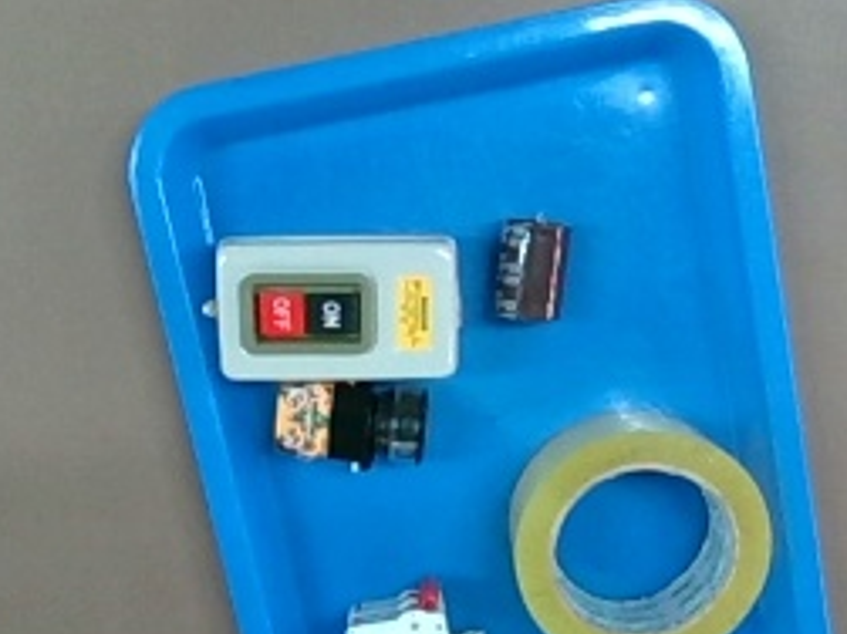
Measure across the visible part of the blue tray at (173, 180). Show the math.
Real size ≈ 26.5 cm
Edges: (196, 466), (791, 346)
Size in pixels = sqrt((791 - 196)^2 + (466 - 346)^2) = 607 px
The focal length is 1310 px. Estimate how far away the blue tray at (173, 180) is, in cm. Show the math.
Depth = focal length * real size / size in pixels = 1310 * 26.5 / 607 = 57.2 cm
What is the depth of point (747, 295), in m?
0.57
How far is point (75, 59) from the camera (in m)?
0.56
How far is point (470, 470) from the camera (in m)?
0.61
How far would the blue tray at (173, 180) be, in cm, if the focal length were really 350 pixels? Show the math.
Depth = focal length * real size / size in pixels = 350 * 26.5 / 607 = 15.3 cm
